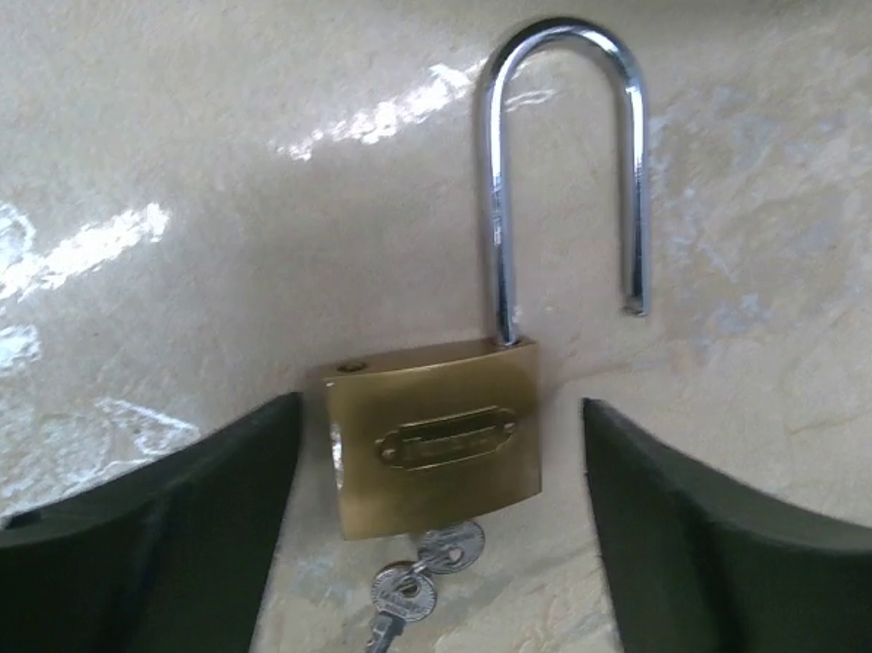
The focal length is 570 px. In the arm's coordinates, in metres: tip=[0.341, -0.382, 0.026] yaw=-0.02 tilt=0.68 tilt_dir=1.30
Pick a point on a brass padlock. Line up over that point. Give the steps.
Brass padlock: pixel (433, 426)
Spot straight below the gripper: (438, 408)
Error right in the image ~ -0.002 m
Error up in the image ~ -0.003 m
Image right, in the arm's axes = (cos(yaw), sin(yaw)) = (cos(-0.02), sin(-0.02)) = (1.000, -0.020)
Image up, in the arm's axes = (-sin(yaw), cos(yaw)) = (0.020, 1.000)
Move = error right * image right + error up * image up = -0.002 * (1.000, -0.020) + (-0.003) * (0.020, 1.000) = (-0.002, -0.003) m
Target = tip + move = (0.341, -0.382) + (-0.002, -0.003) = (0.339, -0.385) m
Length of the move = sqrt((-0.002)**2 + (-0.003)**2) = 0.004 m
Lined up to begin with (within 0.02 m)? 0.004 < 0.02, so yes
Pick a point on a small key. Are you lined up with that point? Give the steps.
Small key: pixel (404, 593)
Spot straight below the gripper: (438, 408)
Error right in the image ~ -0.009 m
Error up in the image ~ -0.062 m
Image right, in the arm's axes = (cos(yaw), sin(yaw)) = (cos(-0.02), sin(-0.02)) = (1.000, -0.020)
Image up, in the arm's axes = (-sin(yaw), cos(yaw)) = (0.020, 1.000)
Move = error right * image right + error up * image up = -0.009 * (1.000, -0.020) + (-0.062) * (0.020, 1.000) = (-0.010, -0.062) m
Target = tip + move = (0.341, -0.382) + (-0.010, -0.062) = (0.331, -0.444) m
Length of the move = sqrt((-0.010)**2 + (-0.062)**2) = 0.063 m
Lined up (within 0.02 m)? 0.063 >= 0.02, so no
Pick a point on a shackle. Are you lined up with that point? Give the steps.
Shackle: pixel (611, 54)
Spot straight below the gripper: (438, 408)
Error right in the image ~ 0.047 m
Error up in the image ~ 0.091 m
Image right, in the arm's axes = (cos(yaw), sin(yaw)) = (cos(-0.02), sin(-0.02)) = (1.000, -0.020)
Image up, in the arm's axes = (-sin(yaw), cos(yaw)) = (0.020, 1.000)
Move = error right * image right + error up * image up = 0.047 * (1.000, -0.020) + 0.091 * (0.020, 1.000) = (0.049, 0.090) m
Target = tip + move = (0.341, -0.382) + (0.049, 0.090) = (0.390, -0.292) m
Length of the move = sqrt(0.049**2 + 0.090**2) = 0.102 m
Lined up (within 0.02 m)? 0.102 >= 0.02, so no
